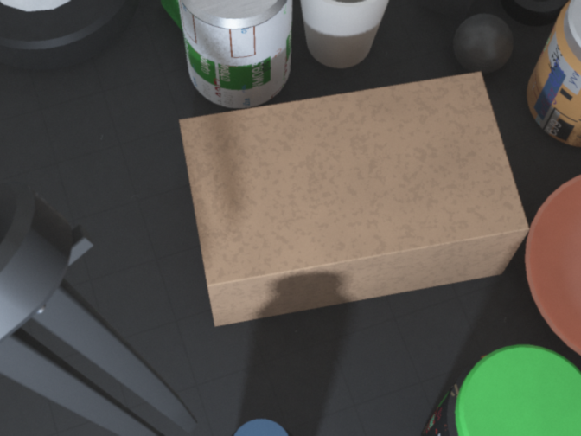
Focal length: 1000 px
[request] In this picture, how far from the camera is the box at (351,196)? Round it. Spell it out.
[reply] sixty-one centimetres
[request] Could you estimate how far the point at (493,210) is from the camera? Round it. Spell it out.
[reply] sixty centimetres
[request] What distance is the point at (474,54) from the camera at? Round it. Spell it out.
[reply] seventy centimetres
